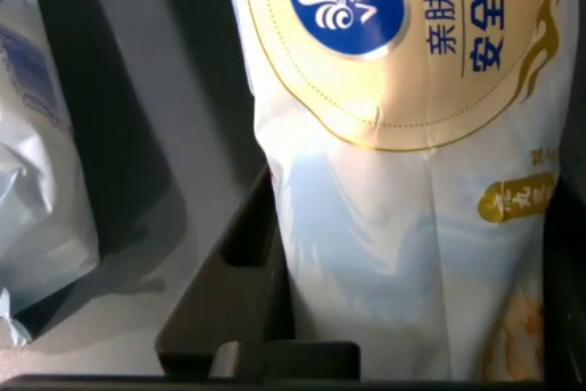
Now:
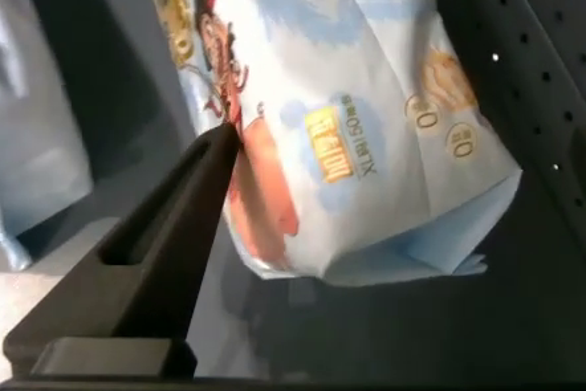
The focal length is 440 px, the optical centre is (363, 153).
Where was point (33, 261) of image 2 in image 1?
[34, 338]
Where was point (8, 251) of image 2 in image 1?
[11, 329]
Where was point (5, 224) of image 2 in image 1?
[11, 305]
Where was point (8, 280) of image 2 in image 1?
[7, 356]
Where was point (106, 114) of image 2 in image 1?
[118, 190]
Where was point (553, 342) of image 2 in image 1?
out of view
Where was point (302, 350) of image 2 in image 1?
out of view
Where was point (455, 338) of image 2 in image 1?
out of view
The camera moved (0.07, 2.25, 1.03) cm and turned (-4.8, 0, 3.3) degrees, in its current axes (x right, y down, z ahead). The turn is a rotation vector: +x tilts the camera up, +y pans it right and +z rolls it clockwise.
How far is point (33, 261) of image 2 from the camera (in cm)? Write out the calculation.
Same point in image 1: (34, 338)
Lens distortion: small
Without the rotation = (34, 338) rotated by (4.8, 0, -3.3) degrees = (54, 314)
Disparity in y = 314 - 261 = 53 px
Pixels from centre = 314 - 153 = 161 px
Depth = (focal length * move down - pixels from centre * move ahead) / disparity = (440 * 2.25 - 161 * 1.03) / 53 = (990 - 165.83) / 53 = 824.17 / 53 = 15.6 cm
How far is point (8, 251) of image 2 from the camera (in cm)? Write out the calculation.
Same point in image 1: (11, 329)
Lens distortion: small
Without the rotation = (11, 329) rotated by (4.8, 0, -3.3) degrees = (31, 307)
Disparity in y = 307 - 251 = 56 px
Pixels from centre = 307 - 153 = 154 px
Depth = (focal length * move down - pixels from centre * move ahead) / disparity = (440 * 2.25 - 154 * 1.03) / 56 = (990 - 158.62) / 56 = 831.38 / 56 = 14.8 cm
